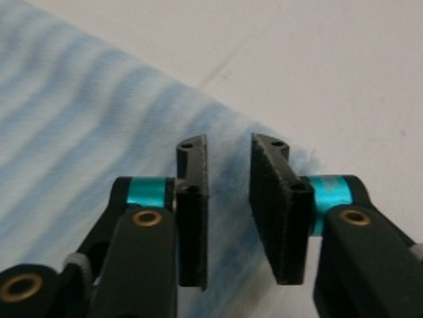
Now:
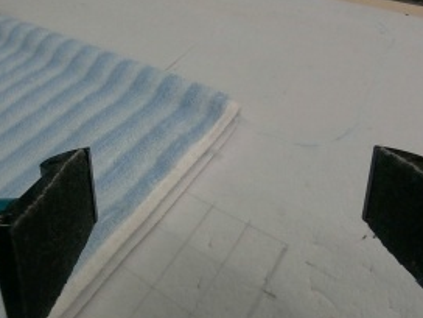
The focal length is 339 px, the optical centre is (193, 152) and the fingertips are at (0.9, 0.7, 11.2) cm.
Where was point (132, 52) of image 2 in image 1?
[150, 49]
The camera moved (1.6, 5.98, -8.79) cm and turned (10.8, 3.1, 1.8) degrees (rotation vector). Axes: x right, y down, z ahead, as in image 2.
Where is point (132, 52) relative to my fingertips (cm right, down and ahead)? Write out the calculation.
In image 1: (150, 49)
Lens distortion: small
Corrected for the turn = (150, 49) rotated by (-10.8, -3.1, -1.8) degrees = (131, 117)
Shift in y = 117 - 52 = 65 px
Pixels from centre = 117 - 152 = -35 px
Depth = (focal length × move down - pixels from centre × move ahead) / shift = (339 × 5.98 - (-35) × (-8.79)) / 65 = (2027.22 - 307.65) / 65 = 1719.57 / 65 = 26.5 cm
Right of the camera = (x - centre x) × depth / focal length = (132 - 193) × 26.5 / 339 = -4.8 cm
Down from the camera = (y - centre y) × depth / focal length = (52 - 152) × 26.5 / 339 = -7.8 cm
Offset = (right, down, depth) - fingertips = (-4.8, -7.8, 26.5) - (0.9, 0.7, 11.2) = (-5.7, -8.5, 15.3) cm
Between the fingers? no
